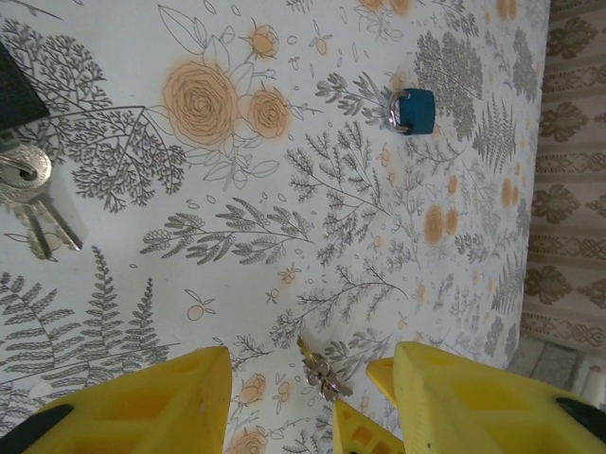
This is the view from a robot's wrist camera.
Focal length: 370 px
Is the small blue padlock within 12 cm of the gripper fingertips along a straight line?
Nope.

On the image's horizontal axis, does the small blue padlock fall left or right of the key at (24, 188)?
Right.

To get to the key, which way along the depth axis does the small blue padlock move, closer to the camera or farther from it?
Closer.

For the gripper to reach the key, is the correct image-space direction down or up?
Up.

